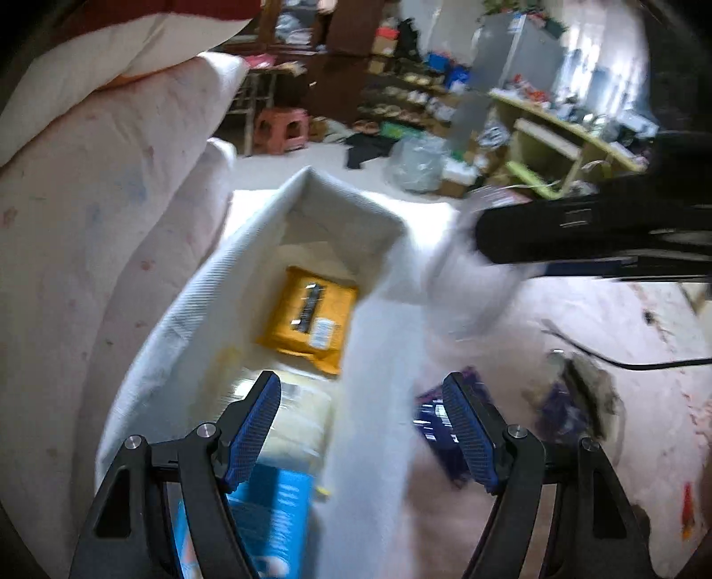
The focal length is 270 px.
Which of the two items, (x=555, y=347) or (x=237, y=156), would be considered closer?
(x=555, y=347)

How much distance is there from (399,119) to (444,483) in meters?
3.270

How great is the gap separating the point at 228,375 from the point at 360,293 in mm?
148

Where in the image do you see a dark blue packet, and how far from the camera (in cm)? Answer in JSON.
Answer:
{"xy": [434, 418], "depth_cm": 23.3}

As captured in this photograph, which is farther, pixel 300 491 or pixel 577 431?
pixel 577 431

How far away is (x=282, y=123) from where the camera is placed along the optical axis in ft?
5.376

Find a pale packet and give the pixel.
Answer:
(293,427)

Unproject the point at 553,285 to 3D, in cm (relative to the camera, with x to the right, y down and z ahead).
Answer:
(39.7, -2.8, 46.4)

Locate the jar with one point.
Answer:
(467, 276)

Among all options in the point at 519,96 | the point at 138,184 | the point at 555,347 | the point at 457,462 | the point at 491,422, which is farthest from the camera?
the point at 519,96

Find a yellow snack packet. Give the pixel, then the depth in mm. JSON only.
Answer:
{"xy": [311, 320], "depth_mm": 253}

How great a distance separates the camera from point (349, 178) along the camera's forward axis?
1.549m

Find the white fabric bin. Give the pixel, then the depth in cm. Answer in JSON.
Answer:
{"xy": [356, 200], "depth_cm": 24.3}

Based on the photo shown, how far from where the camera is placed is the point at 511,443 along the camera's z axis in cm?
6.3

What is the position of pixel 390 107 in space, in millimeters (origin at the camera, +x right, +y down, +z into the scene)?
(341, -2138, 2541)

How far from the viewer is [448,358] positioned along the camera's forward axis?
0.288 meters

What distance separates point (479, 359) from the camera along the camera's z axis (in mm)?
296

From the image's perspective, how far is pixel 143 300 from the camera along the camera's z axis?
172 mm

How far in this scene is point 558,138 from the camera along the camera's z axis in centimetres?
104.7

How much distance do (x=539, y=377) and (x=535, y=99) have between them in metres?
2.222

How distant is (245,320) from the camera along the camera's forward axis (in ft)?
0.776

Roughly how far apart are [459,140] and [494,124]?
637mm
